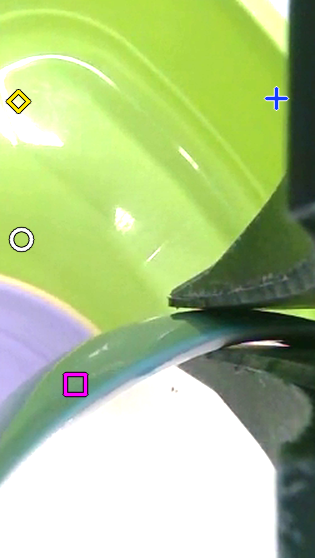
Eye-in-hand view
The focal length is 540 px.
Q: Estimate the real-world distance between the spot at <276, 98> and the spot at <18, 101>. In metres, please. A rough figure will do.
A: approx 0.11 m
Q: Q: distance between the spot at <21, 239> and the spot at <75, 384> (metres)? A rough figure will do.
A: Around 0.15 m.
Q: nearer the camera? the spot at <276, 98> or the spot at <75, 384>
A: The spot at <75, 384> sits closer.
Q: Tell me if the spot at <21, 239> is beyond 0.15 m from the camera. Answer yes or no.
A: yes
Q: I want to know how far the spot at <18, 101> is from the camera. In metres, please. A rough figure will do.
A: 0.24 m.
